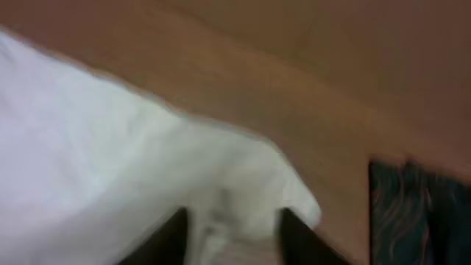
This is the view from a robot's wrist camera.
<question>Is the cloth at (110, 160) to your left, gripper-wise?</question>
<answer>yes</answer>
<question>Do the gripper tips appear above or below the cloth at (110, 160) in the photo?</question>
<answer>below</answer>
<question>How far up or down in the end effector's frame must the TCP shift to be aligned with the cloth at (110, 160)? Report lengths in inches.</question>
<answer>down by 2.4 in</answer>
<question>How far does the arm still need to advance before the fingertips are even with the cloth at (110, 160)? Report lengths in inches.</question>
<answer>~5.6 in</answer>
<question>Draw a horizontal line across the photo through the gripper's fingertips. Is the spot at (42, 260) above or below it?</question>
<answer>below</answer>
